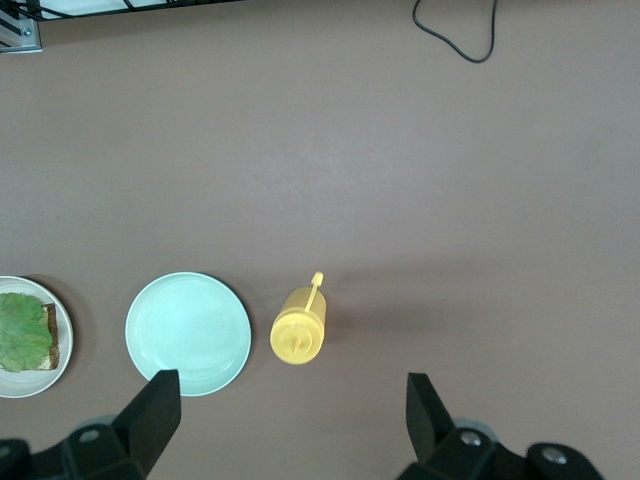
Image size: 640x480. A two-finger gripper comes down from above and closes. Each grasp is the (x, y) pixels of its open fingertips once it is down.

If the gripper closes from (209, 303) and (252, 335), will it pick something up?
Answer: No

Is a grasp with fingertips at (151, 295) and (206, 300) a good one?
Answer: No

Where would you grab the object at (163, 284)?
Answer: [[168, 271], [189, 323]]

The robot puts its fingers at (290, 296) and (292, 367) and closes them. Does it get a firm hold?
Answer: Yes

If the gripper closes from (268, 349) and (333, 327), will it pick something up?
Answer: Yes

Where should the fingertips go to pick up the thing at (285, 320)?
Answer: [[267, 317], [331, 338]]

